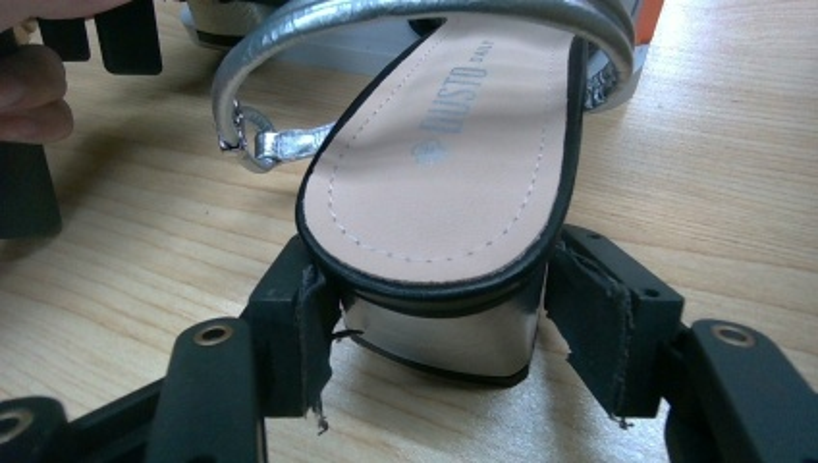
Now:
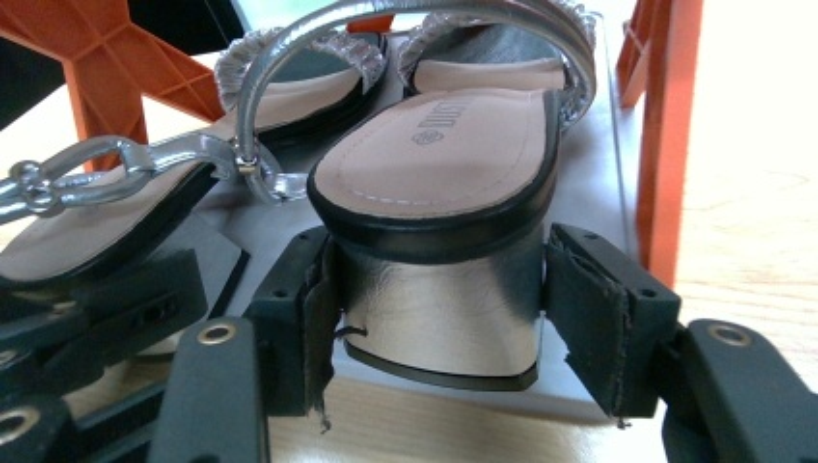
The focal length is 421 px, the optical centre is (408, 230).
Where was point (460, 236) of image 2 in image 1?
moved
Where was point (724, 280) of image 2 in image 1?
[704, 51]
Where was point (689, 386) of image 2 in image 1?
on the gripper
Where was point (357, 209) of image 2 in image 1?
moved
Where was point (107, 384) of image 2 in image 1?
[197, 70]
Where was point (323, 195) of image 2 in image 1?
on the gripper
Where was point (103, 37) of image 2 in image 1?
out of view
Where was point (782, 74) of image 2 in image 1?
out of view
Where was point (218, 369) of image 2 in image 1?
on the gripper
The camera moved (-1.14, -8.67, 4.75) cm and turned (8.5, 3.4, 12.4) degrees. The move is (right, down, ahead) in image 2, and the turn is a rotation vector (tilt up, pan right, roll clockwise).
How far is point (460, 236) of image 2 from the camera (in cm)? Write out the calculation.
Same point in image 1: it moved, so can't triangulate
Depth by eye: about 7.3 cm
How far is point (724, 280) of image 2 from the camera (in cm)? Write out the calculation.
Same point in image 1: (704, 51)
Lens distortion: small
Corrected for the turn = (704, 51) rotated by (-8.5, -3.4, -12.4) degrees = (619, 75)
Shift in y = 75 - 280 = -205 px
Pixels from centre = 75 - 230 = -155 px
Depth = (focal length * move down - pixels from centre * move ahead) / shift = (421 * (-8.67) - (-155) * 4.75) / (-205) = (-3650.07 - (-736.25)) / (-205) = -2913.82 / (-205) = 14.2 cm
